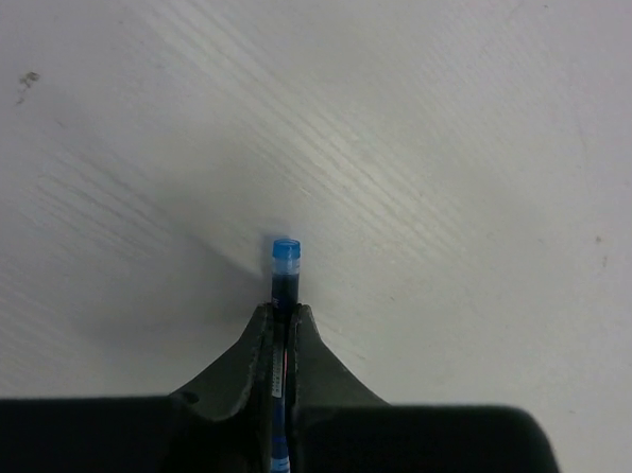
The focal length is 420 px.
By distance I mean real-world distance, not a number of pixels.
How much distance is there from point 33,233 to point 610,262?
230mm

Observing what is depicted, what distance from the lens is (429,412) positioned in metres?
0.033

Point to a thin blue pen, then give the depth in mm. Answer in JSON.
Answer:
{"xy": [285, 268], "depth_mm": 141}

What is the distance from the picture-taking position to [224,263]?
0.145 m

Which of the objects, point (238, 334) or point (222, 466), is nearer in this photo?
point (222, 466)

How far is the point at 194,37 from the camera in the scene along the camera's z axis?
126 mm

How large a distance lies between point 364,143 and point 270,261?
5.3cm

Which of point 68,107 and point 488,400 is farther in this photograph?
point 488,400

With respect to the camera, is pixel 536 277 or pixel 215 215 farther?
pixel 536 277

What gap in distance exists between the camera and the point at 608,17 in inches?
6.13

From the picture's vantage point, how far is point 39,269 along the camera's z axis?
13.2cm

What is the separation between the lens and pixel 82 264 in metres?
0.134

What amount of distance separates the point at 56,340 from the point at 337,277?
10.0 centimetres

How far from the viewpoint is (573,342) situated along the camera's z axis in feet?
0.633

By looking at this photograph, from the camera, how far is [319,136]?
0.464 feet

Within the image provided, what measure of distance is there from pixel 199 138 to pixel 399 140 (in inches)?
2.73

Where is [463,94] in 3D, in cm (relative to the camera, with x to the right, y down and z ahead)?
(5.3, -5.1, 15.0)

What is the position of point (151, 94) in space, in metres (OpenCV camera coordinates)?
(-0.051, -0.043, 0.127)
